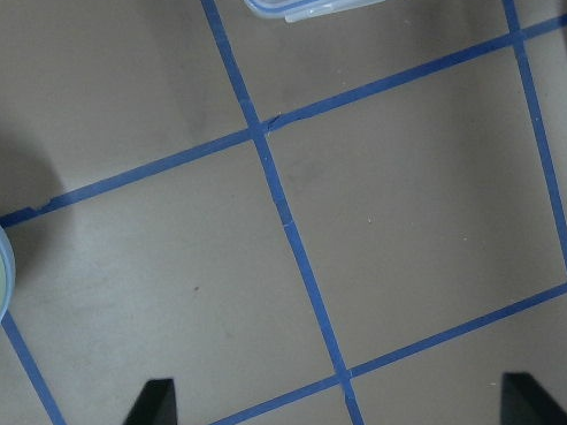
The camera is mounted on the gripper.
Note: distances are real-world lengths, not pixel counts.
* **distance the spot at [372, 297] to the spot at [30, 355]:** 29.7 cm.
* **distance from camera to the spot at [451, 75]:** 45.1 cm.
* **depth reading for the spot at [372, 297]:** 48.3 cm.
